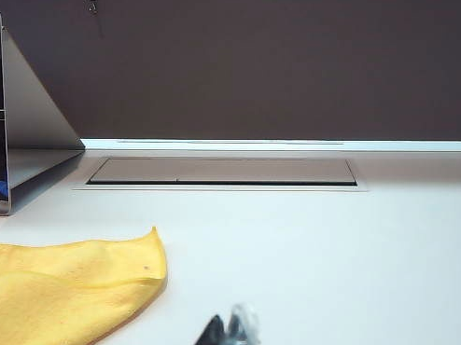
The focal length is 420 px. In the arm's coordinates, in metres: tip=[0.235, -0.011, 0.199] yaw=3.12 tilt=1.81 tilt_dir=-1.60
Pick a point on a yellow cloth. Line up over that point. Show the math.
Yellow cloth: at (41, 301)
Where the gripper would land: below the image
Offset right in the image ≈ -0.172 m
Offset up in the image ≈ 0.200 m
Image right, in the arm's axes = (cos(yaw), sin(yaw)) = (cos(3.12), sin(3.12)) = (-1.000, 0.022)
Image up, in the arm's axes = (-sin(yaw), cos(yaw)) = (-0.022, -1.000)
Move = offset right * image right + offset up * image up = -0.172 * (-1.000, 0.022) + 0.200 * (-0.022, -1.000) = (0.168, -0.204) m
New position = tip + move = (0.235, -0.011) + (0.168, -0.204) = (0.403, -0.215) m
Length of the move = sqrt(0.168^2 + (-0.204)^2) = 0.264 m
Lined up before moving (within 0.02 m)? 0.264 >= 0.02, so no
